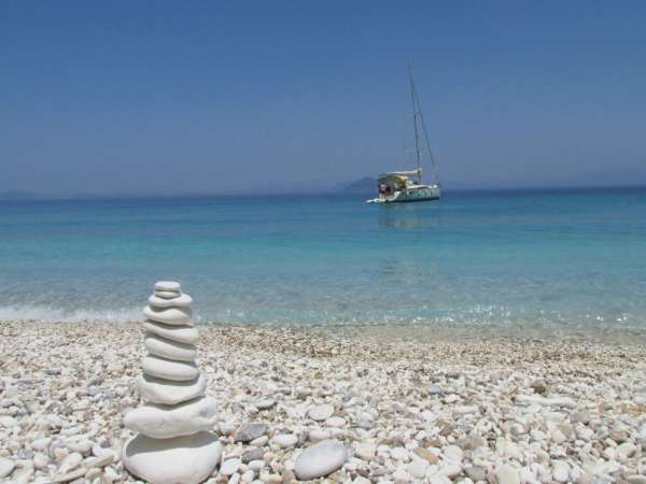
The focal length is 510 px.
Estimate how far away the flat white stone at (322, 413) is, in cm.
493.8
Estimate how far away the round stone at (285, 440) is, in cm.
435.9
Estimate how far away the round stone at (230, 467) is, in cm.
397.5
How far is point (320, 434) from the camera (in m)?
4.414
